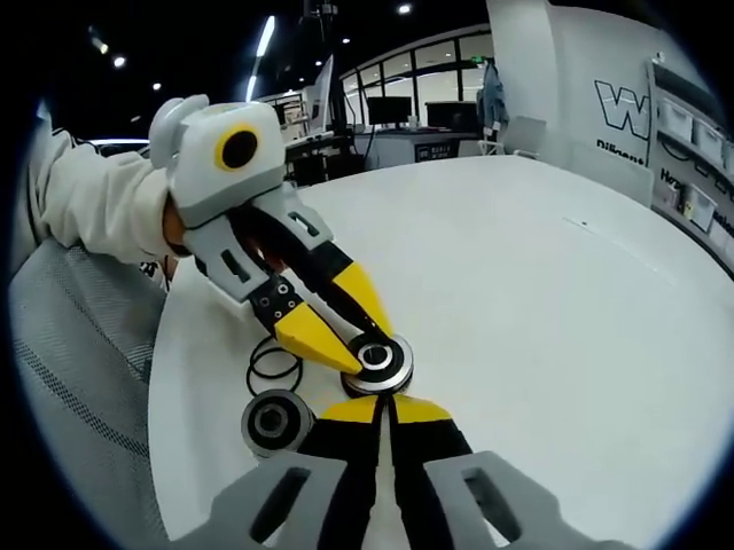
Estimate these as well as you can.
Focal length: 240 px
Prompt: What distance is the surface at (502, 261) from the camera at?
Response: 22 cm

Prompt: need distance the surface at (502, 261) to the surface at (565, 175)
Response: 69 cm

Prompt: Is the surface at (395, 169) nearer to the camera than the surface at (286, 214), or the other way round?
Response: the surface at (286, 214)

